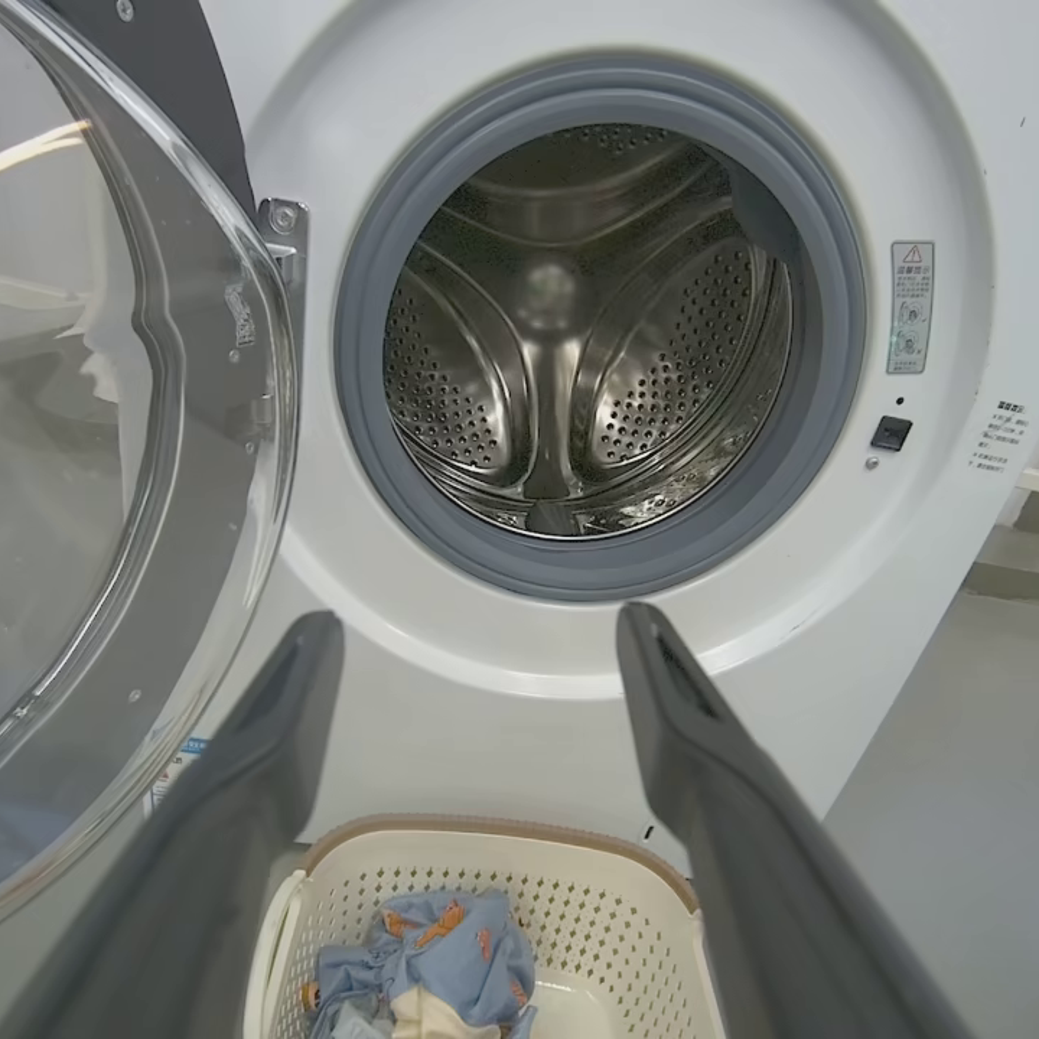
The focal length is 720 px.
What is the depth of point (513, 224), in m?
0.692
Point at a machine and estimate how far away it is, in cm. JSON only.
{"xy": [452, 322], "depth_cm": 72.6}
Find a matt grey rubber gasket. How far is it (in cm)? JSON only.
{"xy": [632, 88], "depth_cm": 37.1}
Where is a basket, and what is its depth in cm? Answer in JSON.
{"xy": [606, 911], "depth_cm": 54.3}
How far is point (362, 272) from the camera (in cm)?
40.2
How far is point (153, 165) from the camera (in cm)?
25.0
